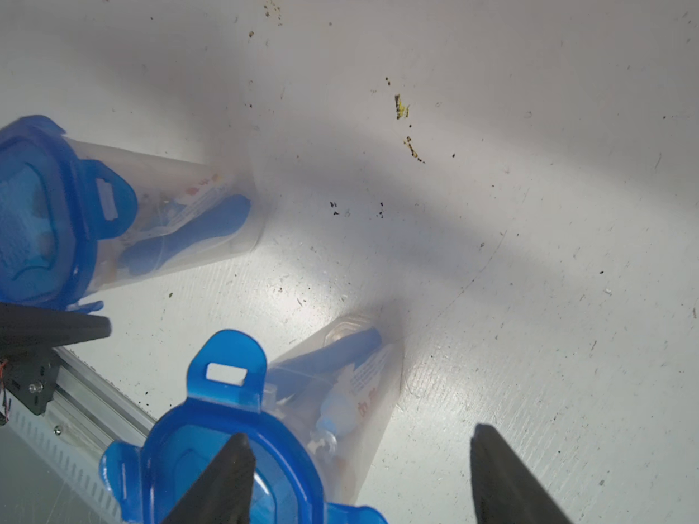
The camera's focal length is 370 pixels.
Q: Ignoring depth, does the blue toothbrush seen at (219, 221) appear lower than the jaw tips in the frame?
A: No.
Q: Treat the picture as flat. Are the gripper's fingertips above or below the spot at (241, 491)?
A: In the picture, the gripper's fingertips are above the spot at (241, 491).
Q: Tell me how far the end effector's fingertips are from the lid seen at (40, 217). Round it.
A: Looks like 6 inches.
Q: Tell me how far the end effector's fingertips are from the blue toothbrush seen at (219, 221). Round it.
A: Looks like 7 inches.
